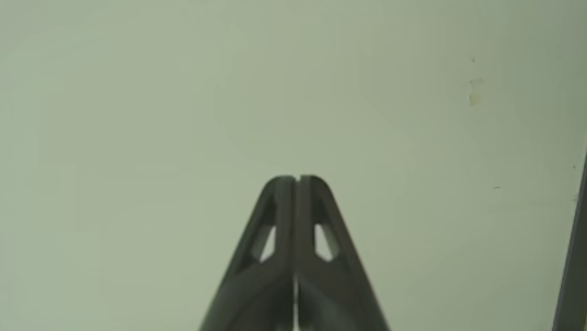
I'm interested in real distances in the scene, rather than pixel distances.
The vector from the spot at pixel 25,273 to the spot at pixel 192,168 has a length of 24.7 centimeters.
Measured point to point, the spot at pixel 206,219 and the spot at pixel 25,126 are 22.5 centimeters apart.
The z-distance from the camera to the spot at pixel 25,273 is 65.4 centimeters.
The spot at pixel 517,93 lies at a distance from the spot at pixel 500,140 of about 6.2 centimeters.
